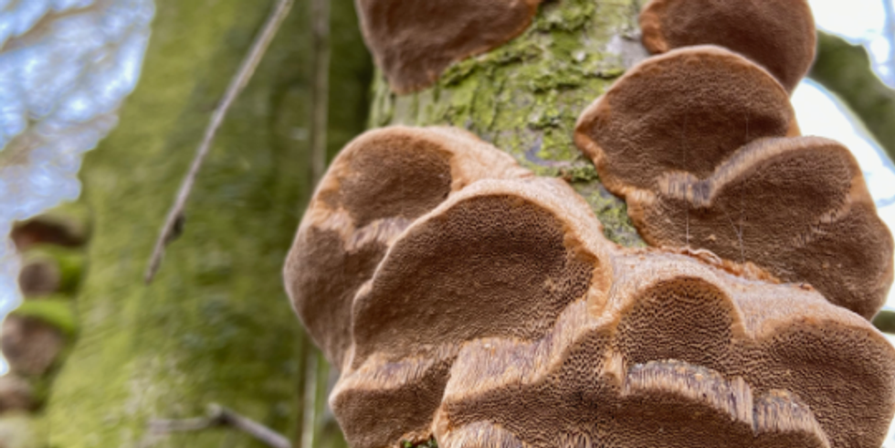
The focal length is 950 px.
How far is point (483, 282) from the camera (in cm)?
19.4
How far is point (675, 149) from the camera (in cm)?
21.4
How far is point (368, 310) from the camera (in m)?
0.205
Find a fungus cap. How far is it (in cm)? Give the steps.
Location: (375, 215)
Opposite edges: (295, 308), (454, 129)
Apparent size = sqrt((454 - 295)^2 + (308 - 129)^2) = 239 px
Physical size ≈ 5.5 cm
Depth = focal length * physical size / apparent size = 950 * 5.5 / 239 = 21.9 cm
